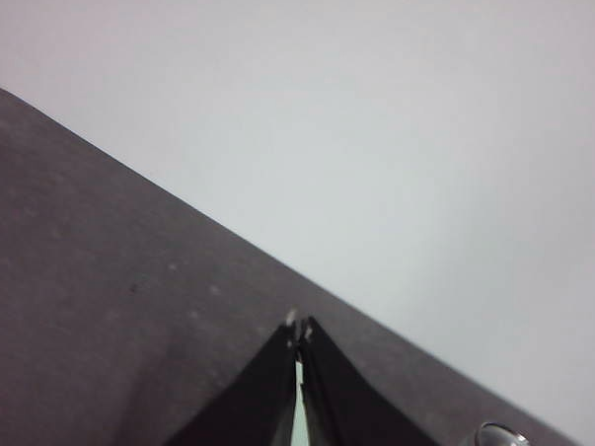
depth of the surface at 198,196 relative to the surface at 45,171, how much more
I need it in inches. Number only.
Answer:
7
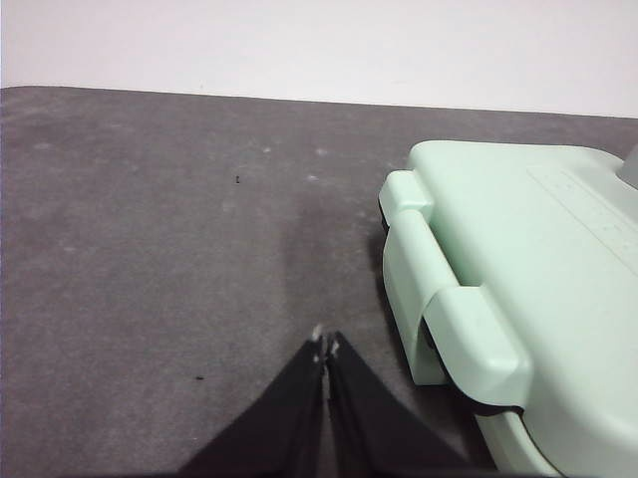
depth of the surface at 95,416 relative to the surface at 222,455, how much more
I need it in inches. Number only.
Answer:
6
